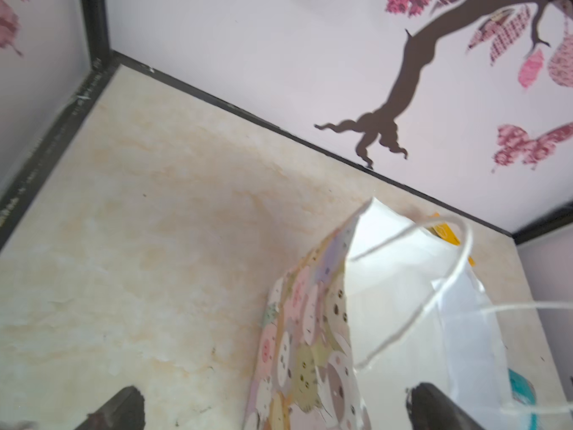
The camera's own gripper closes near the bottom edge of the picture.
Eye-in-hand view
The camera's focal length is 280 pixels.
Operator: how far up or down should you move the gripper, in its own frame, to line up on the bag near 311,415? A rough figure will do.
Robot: The TCP, moving up or down in the end effector's frame to center on the bag near 311,415, needs to go 13 centimeters down.
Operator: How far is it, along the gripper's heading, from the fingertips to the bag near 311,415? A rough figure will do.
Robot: The approach depth from the fingertips to the bag near 311,415 is about 8 centimeters.
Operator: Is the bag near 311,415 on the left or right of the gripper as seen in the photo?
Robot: Relative to the end effector, the bag near 311,415 falls on the right.
